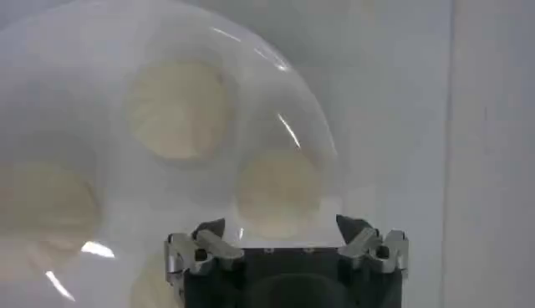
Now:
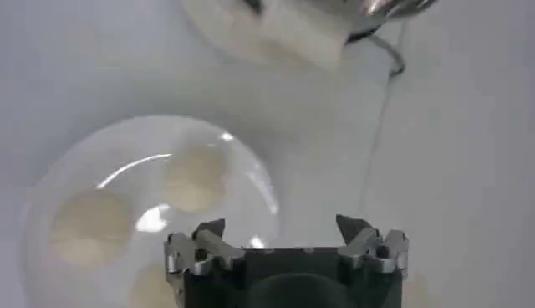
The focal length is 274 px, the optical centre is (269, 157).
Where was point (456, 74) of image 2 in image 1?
out of view
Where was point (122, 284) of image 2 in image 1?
[112, 290]
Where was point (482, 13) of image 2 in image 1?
out of view
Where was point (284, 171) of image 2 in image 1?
[322, 72]
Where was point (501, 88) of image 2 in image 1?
out of view
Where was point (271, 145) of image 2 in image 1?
[291, 32]
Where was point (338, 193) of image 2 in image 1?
[412, 93]
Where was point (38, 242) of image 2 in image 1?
out of view
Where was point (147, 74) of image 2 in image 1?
out of view
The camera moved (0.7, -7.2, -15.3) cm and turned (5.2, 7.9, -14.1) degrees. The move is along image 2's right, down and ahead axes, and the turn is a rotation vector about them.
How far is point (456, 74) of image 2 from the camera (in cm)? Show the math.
Match in image 1: out of view, so can't triangulate
Depth: about 61.0 cm
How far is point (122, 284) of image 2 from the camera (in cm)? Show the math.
Match in image 1: (112, 290)
Lens distortion: small
Without the rotation = (112, 290) rotated by (-5.2, -7.9, 14.1) degrees = (11, 284)
Disparity in x = 11 - 122 = -111 px
Pixels from centre = 11 - 269 = -258 px
Depth = (focal length * move right - pixels from centre * move ahead) / disparity = (274 * 0.7 - (-258) * (-15.3)) / (-111) = (191.8 - 3947.4) / (-111) = -3755.6 / (-111) = 33.8 cm
